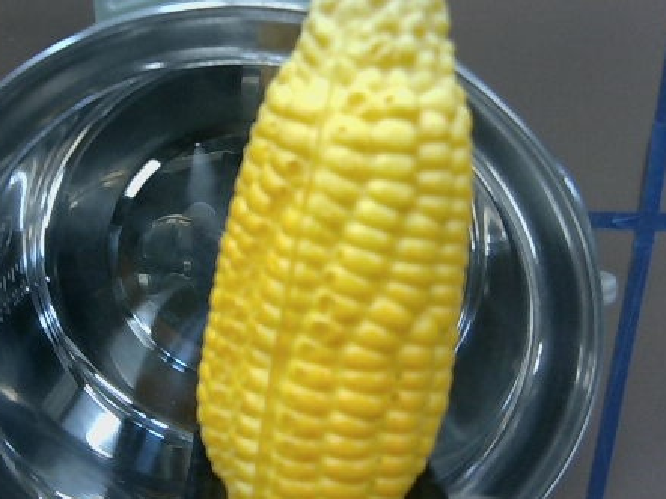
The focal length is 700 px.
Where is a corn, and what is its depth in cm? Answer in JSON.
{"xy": [330, 336], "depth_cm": 10.8}
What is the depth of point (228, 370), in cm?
12.2
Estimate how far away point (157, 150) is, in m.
0.312
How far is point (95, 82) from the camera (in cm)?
21.6
